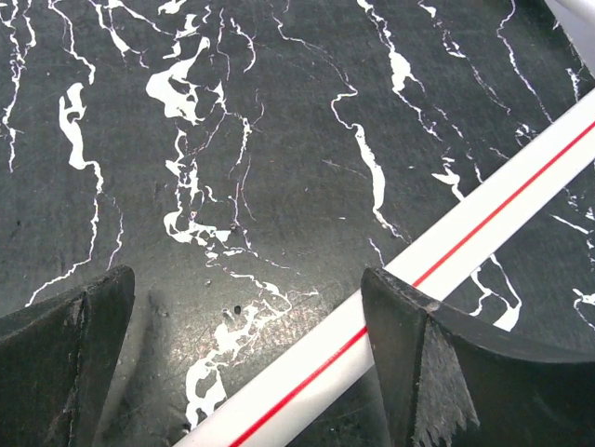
From the viewpoint of this photo, the spot at pixel 547,151 is 19.6 cm away.
The range from the camera to the spot at pixel 191,184 is 19.0 cm.
Out of the spot at pixel 19,249 and the spot at pixel 495,95, the one further from the camera is the spot at pixel 495,95.
The camera is separated from the spot at pixel 186,21 by 22.8 cm.
From the spot at pixel 547,151 to the spot at pixel 26,42 it is 27.4 cm.
The scene depth at the spot at pixel 136,198 is 18.4 cm.
The camera sees the spot at pixel 26,42 at a depth of 21.1 cm.
